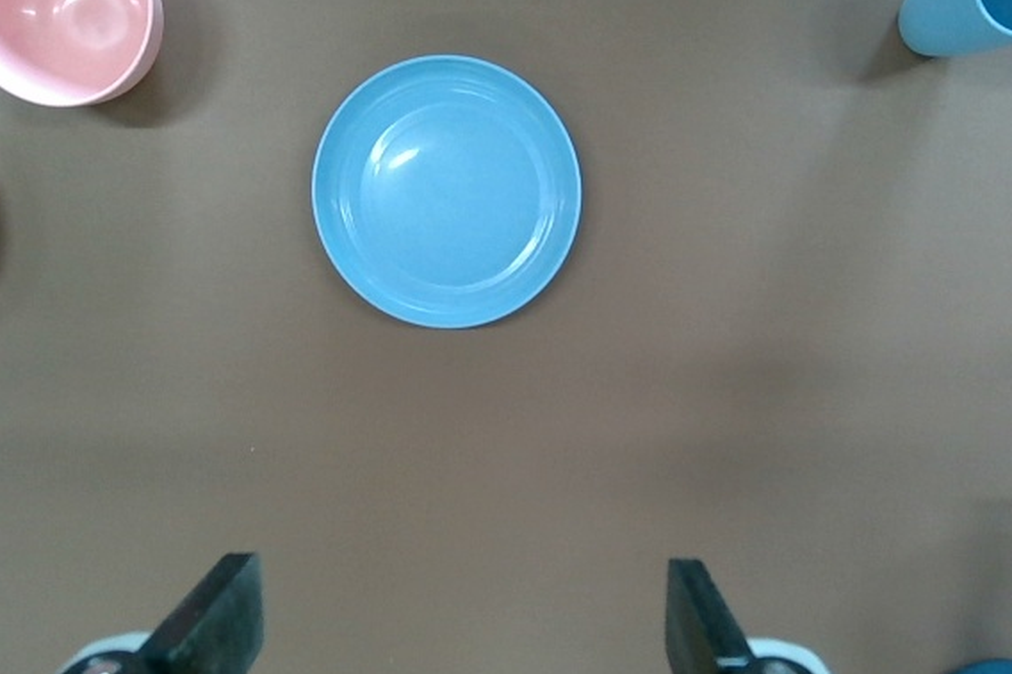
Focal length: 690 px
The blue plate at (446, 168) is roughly 0.200 m across.
